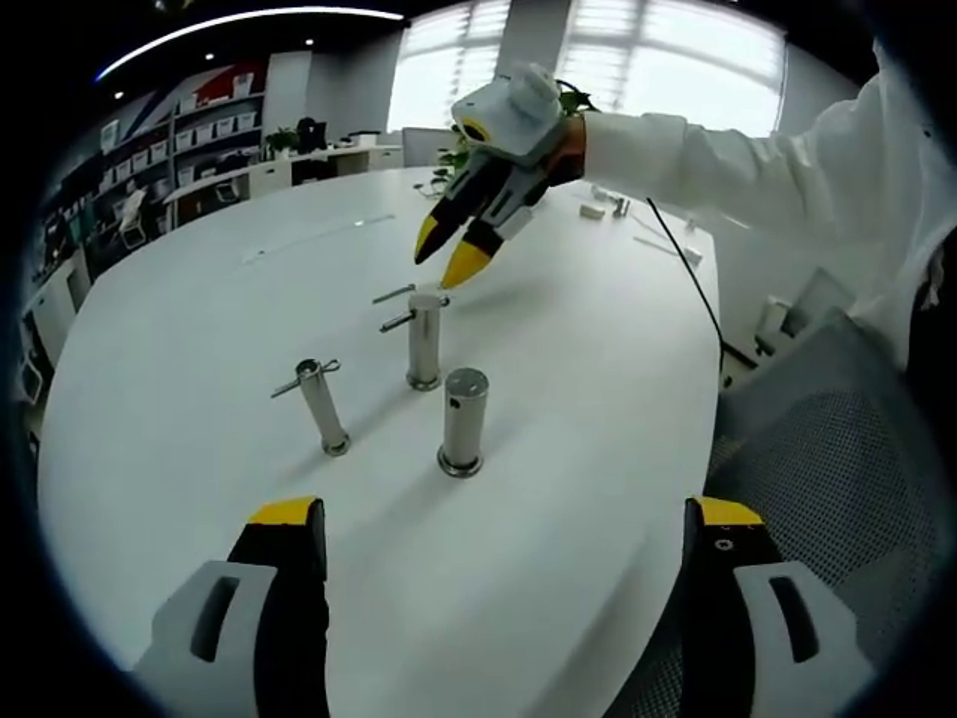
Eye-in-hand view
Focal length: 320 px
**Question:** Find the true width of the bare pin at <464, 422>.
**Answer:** Around 1.9 centimeters

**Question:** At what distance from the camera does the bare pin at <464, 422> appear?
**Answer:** Around 14.6 centimeters

